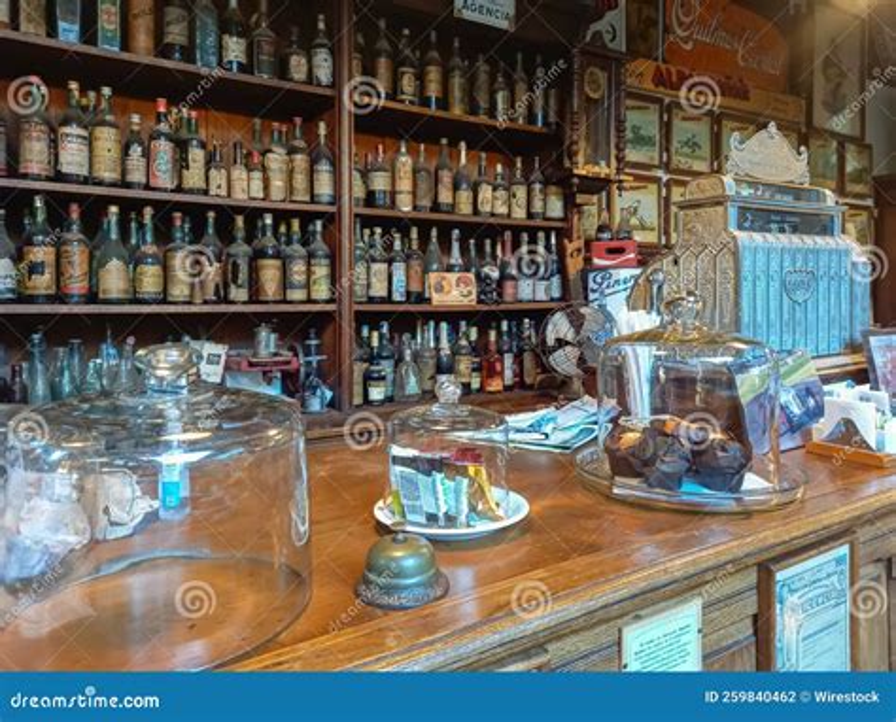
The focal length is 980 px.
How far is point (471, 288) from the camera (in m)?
3.086
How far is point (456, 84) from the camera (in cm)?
306.7
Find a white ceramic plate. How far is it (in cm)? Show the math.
Position in the image: (464, 533)
Edge pixels: (377, 520), (528, 515)
Span in pixels = √((528 - 377)² + (520 - 515)²) = 151 px
Physical span ≈ 22.2 cm
Distance from the camera = focal length × physical span / span in pixels = 980 × 22.2 / 151 = 144.1 cm
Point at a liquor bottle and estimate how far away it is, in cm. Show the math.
Position in the image: (72, 140)
Edge pixels: (72, 80), (74, 182)
Span in pixels = √((74 - 72)² + (182 - 80)²) = 102 px
Physical span ≈ 25.3 cm
Distance from the camera = focal length × physical span / span in pixels = 980 × 25.3 / 102 = 243.1 cm
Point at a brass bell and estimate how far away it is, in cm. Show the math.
Position in the image: (401, 573)
Edge pixels: (358, 583), (437, 567)
Span in pixels = √((437 - 358)² + (583 - 567)²) = 81 px
Physical span ≈ 10.0 cm
Distance from the camera = focal length × physical span / span in pixels = 980 × 10.0 / 81 = 121.0 cm
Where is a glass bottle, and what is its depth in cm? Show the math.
Position in the image: (38, 257)
Edge pixels: (36, 301), (40, 195)
Span in pixels = √((40 - 36)² + (301 - 195)²) = 106 px
Physical span ≈ 25.9 cm
Distance from the camera = focal length × physical span / span in pixels = 980 × 25.9 / 106 = 239.5 cm
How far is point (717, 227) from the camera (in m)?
2.157
